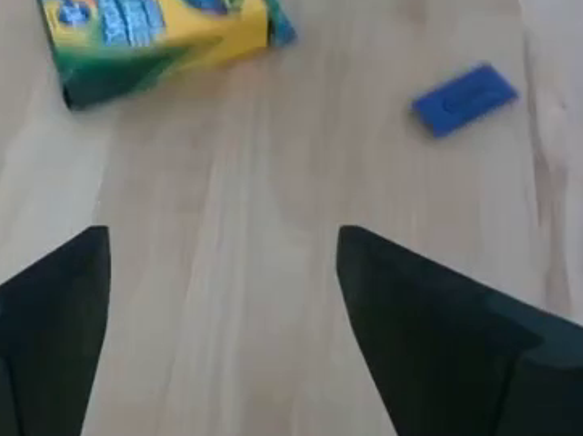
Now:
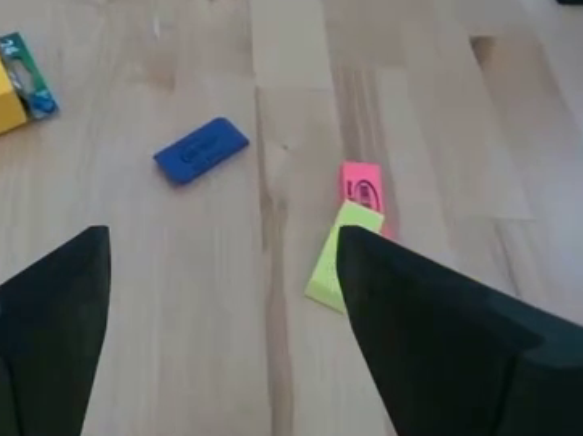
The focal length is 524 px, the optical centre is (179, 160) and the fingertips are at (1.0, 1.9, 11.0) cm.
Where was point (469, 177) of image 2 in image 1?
out of view
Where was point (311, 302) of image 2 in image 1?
out of view
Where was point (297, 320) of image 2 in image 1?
[581, 304]
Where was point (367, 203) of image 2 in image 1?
out of view
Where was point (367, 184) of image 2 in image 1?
out of view
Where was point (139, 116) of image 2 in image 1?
[386, 52]
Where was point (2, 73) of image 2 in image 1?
out of view
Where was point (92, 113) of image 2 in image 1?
[332, 44]
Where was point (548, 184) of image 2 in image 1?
out of view
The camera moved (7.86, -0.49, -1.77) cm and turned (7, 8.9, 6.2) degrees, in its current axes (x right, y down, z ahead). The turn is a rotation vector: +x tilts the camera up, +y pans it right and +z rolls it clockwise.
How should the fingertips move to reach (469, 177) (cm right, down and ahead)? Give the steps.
Match in image 1: out of view, so can't triangulate
Depth by eye ≈ 27.6 cm
Right of the camera = (x - centre x) * depth / focal length = (469 - 179) * 27.6 / 524 = 15.3 cm
Down from the camera = (y - centre y) * depth / focal length = (177 - 160) * 27.6 / 524 = 0.9 cm
Offset = (right, down, depth) - fingertips = (15.3, 0.9, 27.6) - (1.0, 1.9, 11.0) = (14.3, -1.0, 16.6) cm
Would closing now pinch that exact spot? no
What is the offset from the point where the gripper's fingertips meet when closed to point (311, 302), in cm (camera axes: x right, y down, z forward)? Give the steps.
Match in image 1: out of view, so can't triangulate
Depth by eye ≈ 23.7 cm
Right of the camera = (x - centre x) * depth / focal length = (311 - 179) * 23.7 / 524 = 6.0 cm
Down from the camera = (y - centre y) * depth / focal length = (302 - 160) * 23.7 / 524 = 6.4 cm
Offset = (right, down, depth) - fingertips = (6.0, 6.4, 23.7) - (1.0, 1.9, 11.0) = (5.0, 4.5, 12.7) cm
Would closing now pinch that exact spot? no
